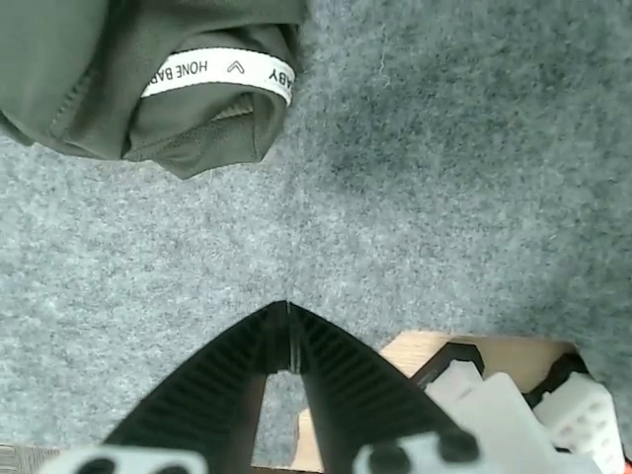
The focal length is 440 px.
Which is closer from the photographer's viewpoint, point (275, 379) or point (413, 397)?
point (413, 397)

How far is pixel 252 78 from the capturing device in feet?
0.443

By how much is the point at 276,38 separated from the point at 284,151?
0.041m

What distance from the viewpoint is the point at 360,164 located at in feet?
0.551

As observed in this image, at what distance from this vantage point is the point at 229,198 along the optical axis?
174mm

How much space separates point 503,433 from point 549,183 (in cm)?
10.3

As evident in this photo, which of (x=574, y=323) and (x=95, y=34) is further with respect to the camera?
(x=574, y=323)

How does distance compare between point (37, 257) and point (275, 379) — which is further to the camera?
point (275, 379)

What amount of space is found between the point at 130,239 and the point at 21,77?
0.243 feet

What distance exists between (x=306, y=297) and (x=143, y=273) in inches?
2.71

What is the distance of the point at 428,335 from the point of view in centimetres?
20.5

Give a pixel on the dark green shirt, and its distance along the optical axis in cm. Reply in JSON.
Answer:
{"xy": [89, 78], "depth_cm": 13.0}

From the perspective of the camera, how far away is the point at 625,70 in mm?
156

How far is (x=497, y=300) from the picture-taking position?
18.5 cm

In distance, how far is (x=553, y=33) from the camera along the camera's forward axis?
0.152 m

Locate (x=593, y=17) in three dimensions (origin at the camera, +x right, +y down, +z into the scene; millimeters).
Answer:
(94, -75, 150)

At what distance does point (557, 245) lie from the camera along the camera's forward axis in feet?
0.584

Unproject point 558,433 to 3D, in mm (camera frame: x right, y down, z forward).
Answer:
(109, 87, 199)
